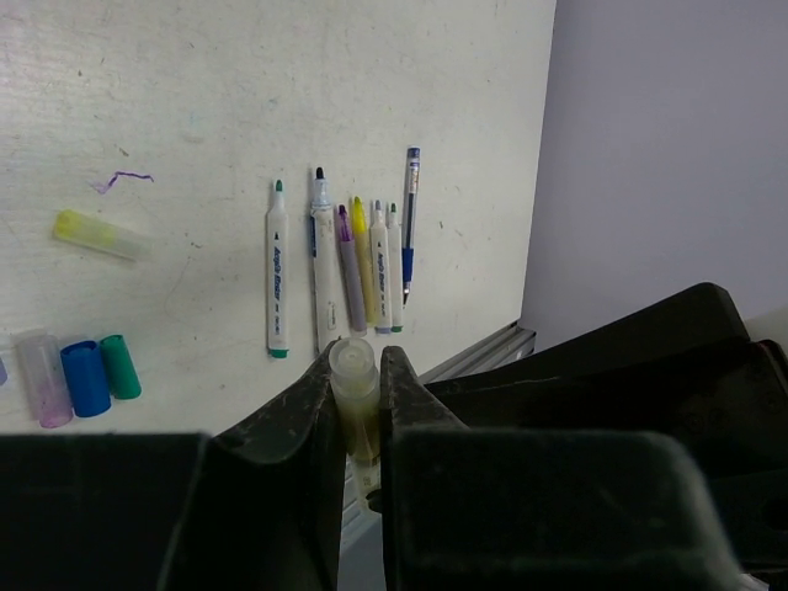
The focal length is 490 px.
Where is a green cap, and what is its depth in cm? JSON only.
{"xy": [118, 366], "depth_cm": 22.4}
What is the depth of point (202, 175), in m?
0.25
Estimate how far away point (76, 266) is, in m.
0.21
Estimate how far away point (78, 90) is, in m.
0.20
